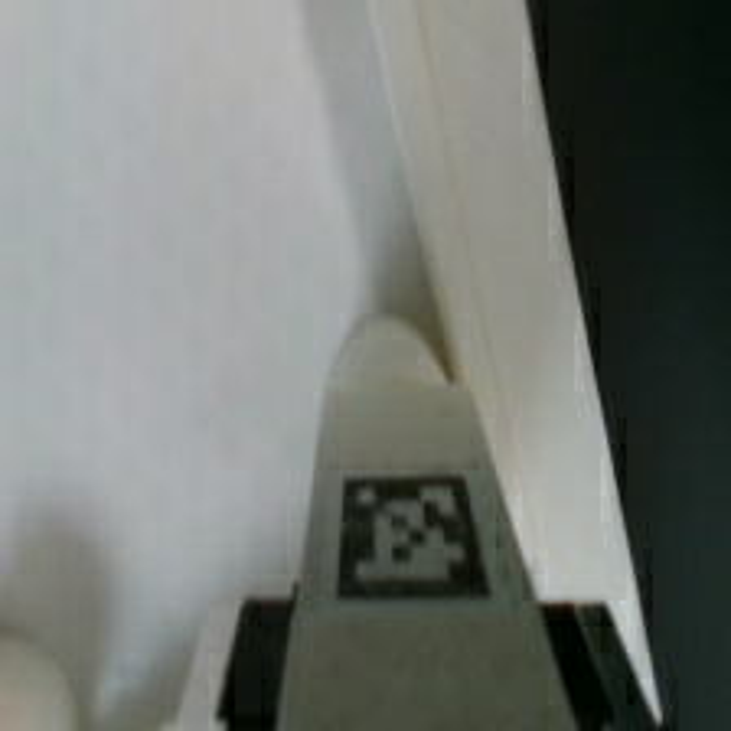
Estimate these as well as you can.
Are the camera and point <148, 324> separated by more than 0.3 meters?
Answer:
no
